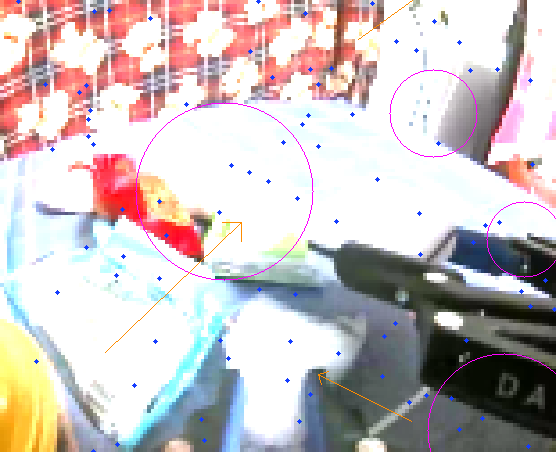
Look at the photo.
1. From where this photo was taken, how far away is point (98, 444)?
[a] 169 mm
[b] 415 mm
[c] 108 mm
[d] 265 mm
c
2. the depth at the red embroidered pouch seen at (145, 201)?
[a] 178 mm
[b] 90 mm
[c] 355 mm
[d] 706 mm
a
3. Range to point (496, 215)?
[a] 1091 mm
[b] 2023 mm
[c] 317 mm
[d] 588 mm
c
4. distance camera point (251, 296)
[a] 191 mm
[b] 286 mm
a
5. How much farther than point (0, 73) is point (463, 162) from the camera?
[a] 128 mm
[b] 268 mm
a
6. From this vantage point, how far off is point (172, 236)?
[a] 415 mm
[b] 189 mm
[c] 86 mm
b
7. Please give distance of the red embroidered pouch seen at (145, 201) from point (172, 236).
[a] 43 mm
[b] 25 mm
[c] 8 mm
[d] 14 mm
b
